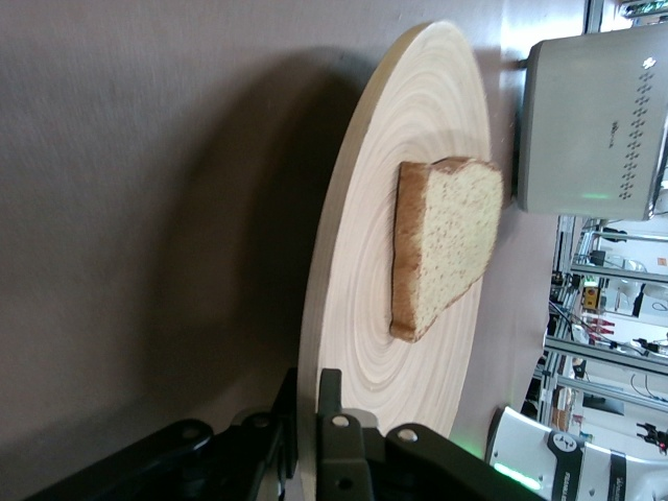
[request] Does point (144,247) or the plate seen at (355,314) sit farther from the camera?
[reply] Ranking point (144,247) and the plate seen at (355,314) by depth, the farther comes out as the plate seen at (355,314).
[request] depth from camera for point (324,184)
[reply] From the viewpoint of this photo, point (324,184) is 8.7 in away.
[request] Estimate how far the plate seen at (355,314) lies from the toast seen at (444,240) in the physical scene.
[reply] The distance of the toast seen at (444,240) from the plate seen at (355,314) is about 3.4 in.
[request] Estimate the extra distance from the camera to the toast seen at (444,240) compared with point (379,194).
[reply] The depth gap between point (379,194) and the farther toast seen at (444,240) is 1.9 in.
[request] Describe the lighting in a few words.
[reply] Bright background, with a dark shadow on the tabletop
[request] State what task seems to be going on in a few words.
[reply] Gripping or moving a round board with bread on it
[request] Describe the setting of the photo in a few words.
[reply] A robotics lab or workshop
